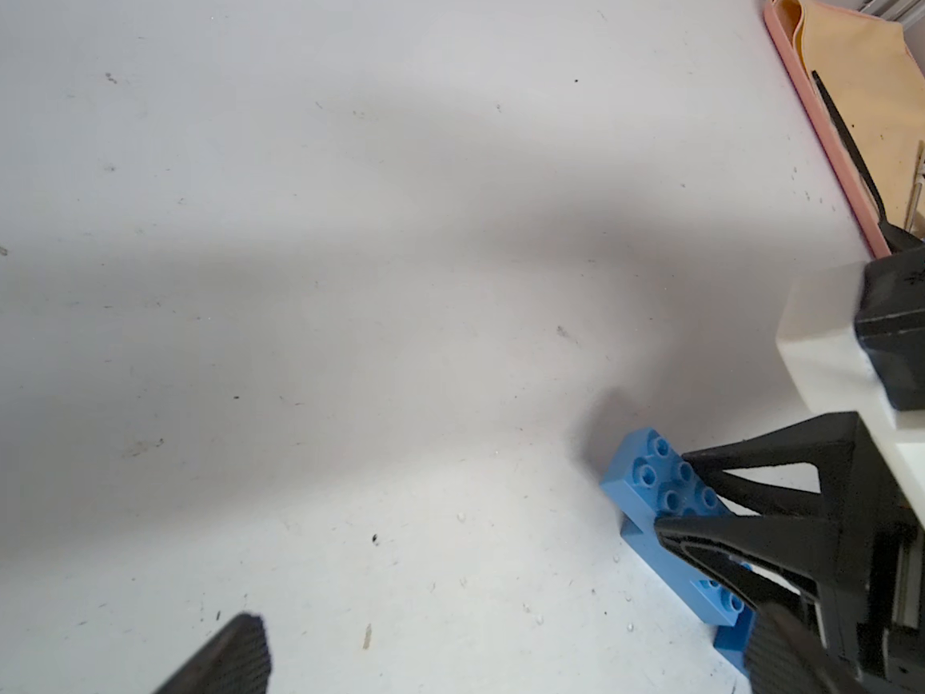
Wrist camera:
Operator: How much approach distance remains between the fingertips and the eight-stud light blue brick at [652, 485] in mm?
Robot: 110
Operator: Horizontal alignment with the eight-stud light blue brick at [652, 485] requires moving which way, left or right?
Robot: right
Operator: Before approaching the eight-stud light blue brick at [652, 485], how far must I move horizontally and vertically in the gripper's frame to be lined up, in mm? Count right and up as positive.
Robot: 62, -68
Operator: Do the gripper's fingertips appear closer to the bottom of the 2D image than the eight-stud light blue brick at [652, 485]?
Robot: yes
